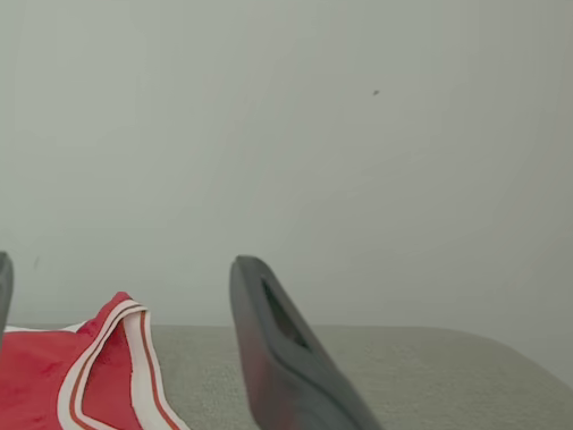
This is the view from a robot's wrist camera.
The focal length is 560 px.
Let me know the depth of point (140, 261). No need to be exact. I'd say 627 mm.
Tell me how far into the scene point (100, 195) sits, measured from the camera. No need to be exact. 592 mm, roughly.
what depth is point (527, 9) at
No need to be exact. Somewhere near 635 mm.
What is the distance between the camera and point (285, 162)? No need to be exact. 628 mm.
